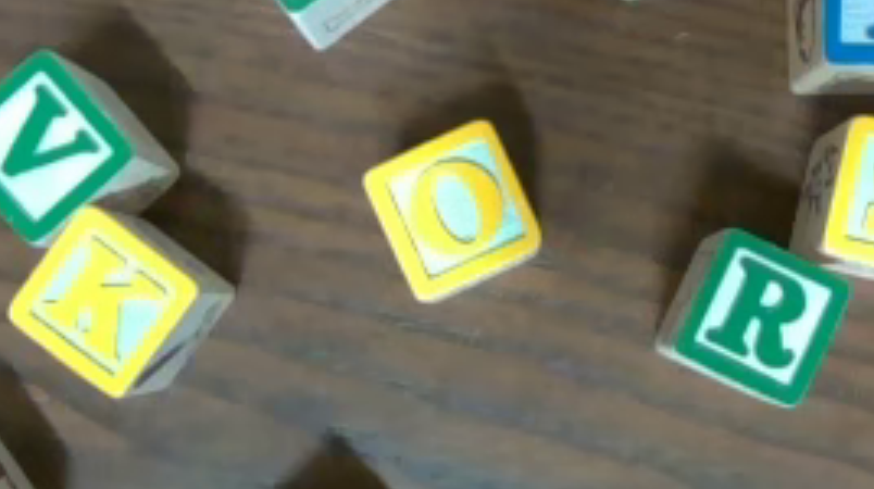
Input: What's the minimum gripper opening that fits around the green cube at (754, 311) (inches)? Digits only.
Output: 1.3
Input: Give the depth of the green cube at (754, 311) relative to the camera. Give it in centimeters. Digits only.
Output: 22.4
